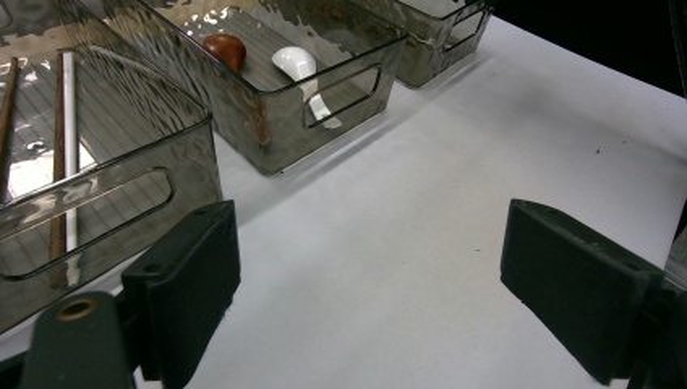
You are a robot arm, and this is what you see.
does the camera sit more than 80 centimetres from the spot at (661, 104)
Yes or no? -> no
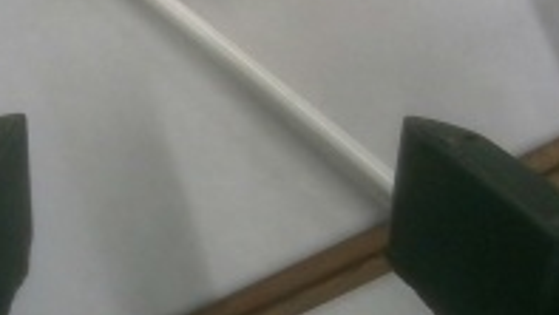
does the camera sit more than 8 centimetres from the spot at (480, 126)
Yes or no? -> yes
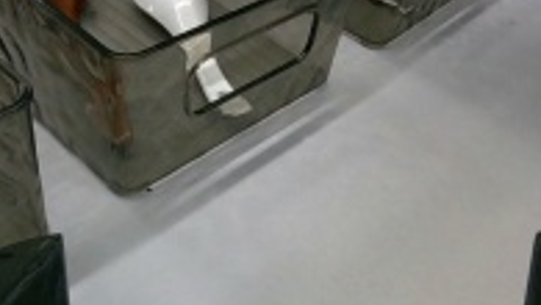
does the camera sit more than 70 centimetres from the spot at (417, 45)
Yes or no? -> no
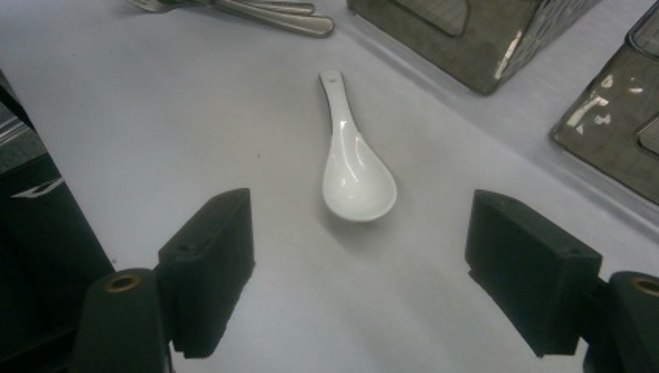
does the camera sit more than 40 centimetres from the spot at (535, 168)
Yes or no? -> no
